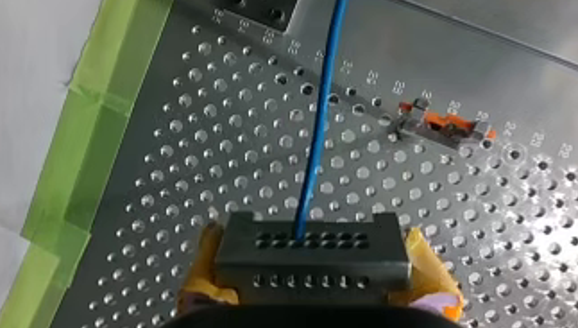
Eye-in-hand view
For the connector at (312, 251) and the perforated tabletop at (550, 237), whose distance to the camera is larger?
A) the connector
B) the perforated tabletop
B) the perforated tabletop
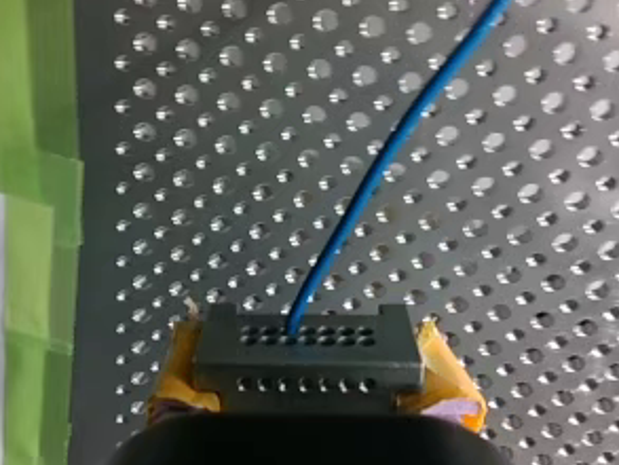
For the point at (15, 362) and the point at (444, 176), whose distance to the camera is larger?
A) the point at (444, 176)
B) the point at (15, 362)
B) the point at (15, 362)
